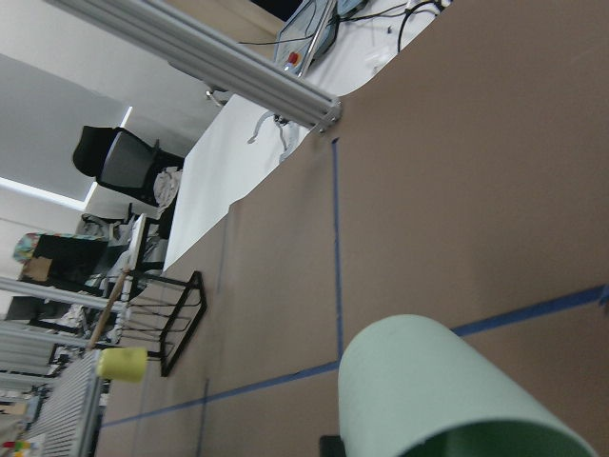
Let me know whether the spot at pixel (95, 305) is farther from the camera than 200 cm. no
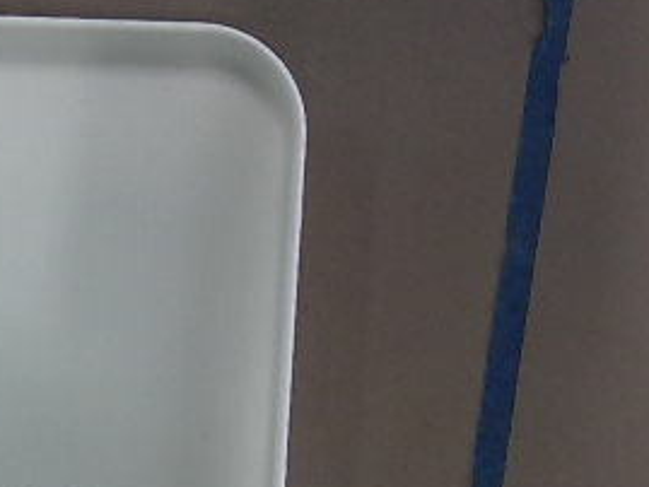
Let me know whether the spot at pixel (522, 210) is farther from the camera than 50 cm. no
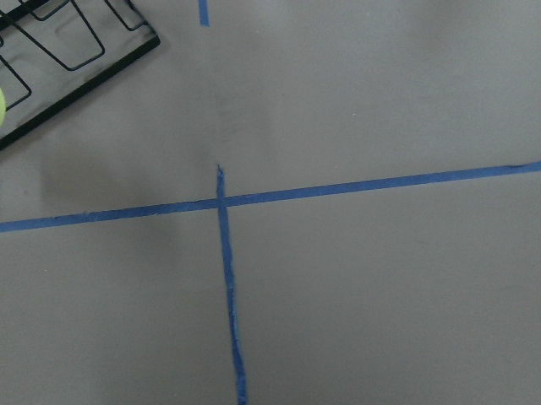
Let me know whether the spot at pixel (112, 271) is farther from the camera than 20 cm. yes
